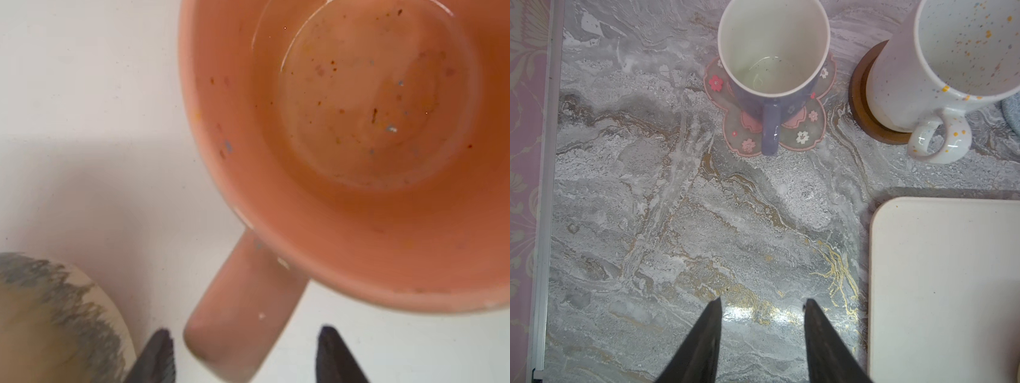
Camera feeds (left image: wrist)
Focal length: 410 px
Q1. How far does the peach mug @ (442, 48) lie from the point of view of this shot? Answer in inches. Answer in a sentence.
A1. The distance between the lens and the peach mug @ (442, 48) is 6 inches.

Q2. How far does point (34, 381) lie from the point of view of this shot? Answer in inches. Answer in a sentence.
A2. The distance between the lens and point (34, 381) is 5 inches.

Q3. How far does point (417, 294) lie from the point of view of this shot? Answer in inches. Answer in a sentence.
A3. The distance between the lens and point (417, 294) is 3 inches.

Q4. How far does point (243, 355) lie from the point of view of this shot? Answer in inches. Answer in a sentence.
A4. The distance between the lens and point (243, 355) is 4 inches.

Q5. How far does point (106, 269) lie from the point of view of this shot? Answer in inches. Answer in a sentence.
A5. The distance between the lens and point (106, 269) is 8 inches.

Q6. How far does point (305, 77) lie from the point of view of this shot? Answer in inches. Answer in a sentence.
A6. The distance between the lens and point (305, 77) is 6 inches.

